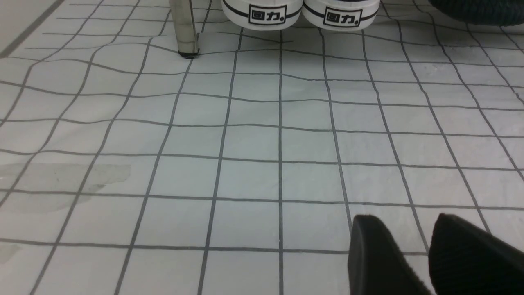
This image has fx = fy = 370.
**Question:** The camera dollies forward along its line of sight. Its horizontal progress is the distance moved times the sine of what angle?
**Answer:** 47 deg

